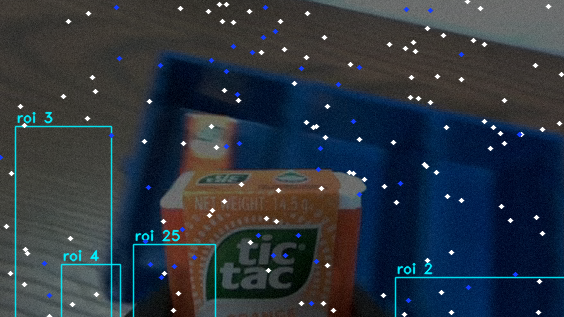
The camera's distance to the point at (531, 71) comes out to 41.7 cm.
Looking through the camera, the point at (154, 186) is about 30.8 cm away.
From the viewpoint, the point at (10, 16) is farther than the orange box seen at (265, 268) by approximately 27.3 cm.
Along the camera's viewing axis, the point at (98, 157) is 33.0 cm out.
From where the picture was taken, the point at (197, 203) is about 7.1 cm away.
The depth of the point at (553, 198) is 30.2 cm.
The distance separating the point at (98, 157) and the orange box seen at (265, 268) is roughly 29.6 cm.
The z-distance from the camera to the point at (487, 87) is 40.6 cm.
